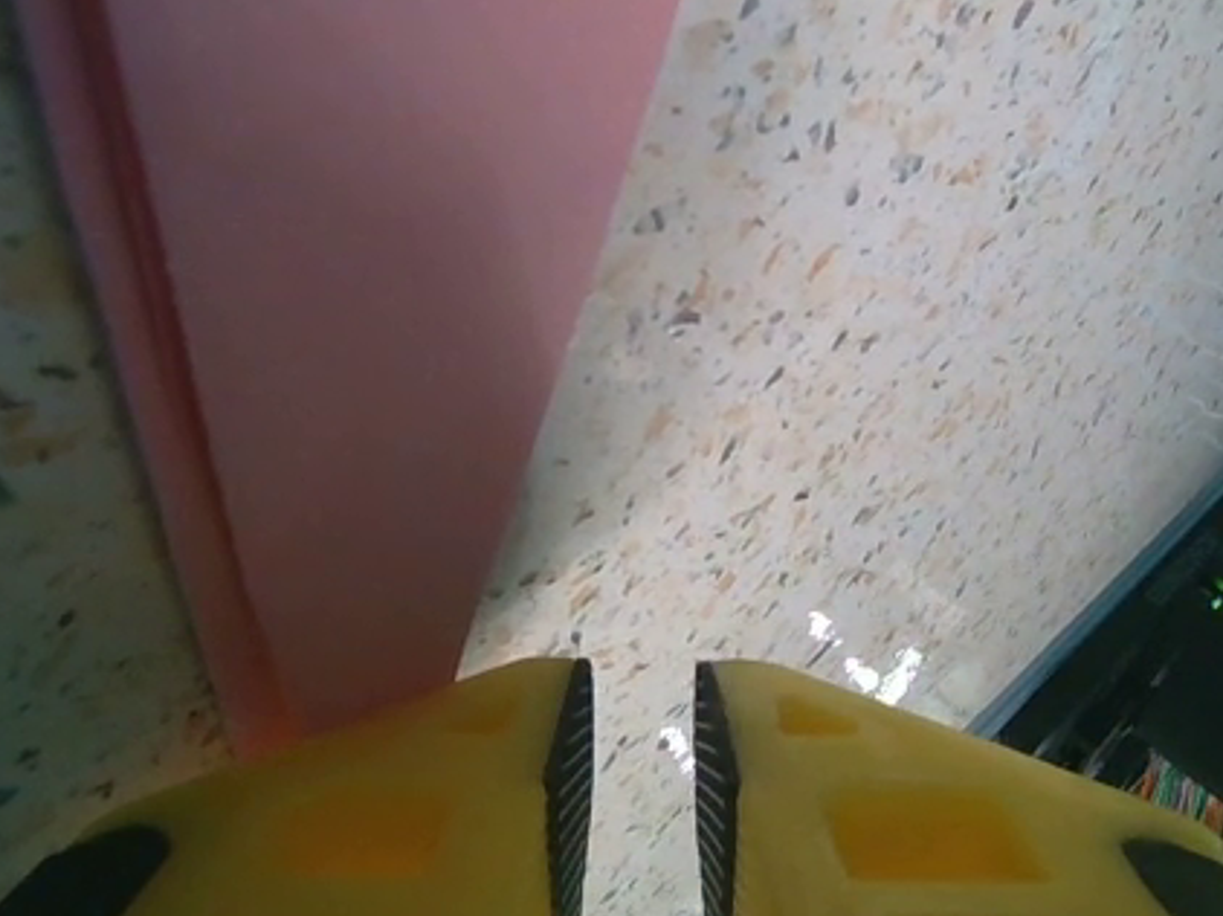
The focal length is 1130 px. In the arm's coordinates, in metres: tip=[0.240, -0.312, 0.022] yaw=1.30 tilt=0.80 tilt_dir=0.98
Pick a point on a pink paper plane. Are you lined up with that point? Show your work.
Pink paper plane: at (395, 39)
Where the gripper would land if lowered vertically: (541, 616)
Error right in the image ≈ -0.006 m
Error up in the image ≈ 0.059 m
Image right, in the arm's axes = (cos(yaw), sin(yaw)) = (cos(1.30), sin(1.30)) = (0.267, 0.964)
Image up, in the arm's axes = (-sin(yaw), cos(yaw)) = (-0.964, 0.267)
Move = error right × image right + error up × image up = -0.006 × (0.267, 0.964) + 0.059 × (-0.964, 0.267) = (-0.058, 0.010) m
Goal = tip + move = (0.240, -0.312) + (-0.058, 0.010) = (0.182, -0.302) m
Length of the move = √((-0.058)² + 0.010²) = 0.059 m
Lined up (within 0.02 m)? 0.059 ≥ 0.02, so no
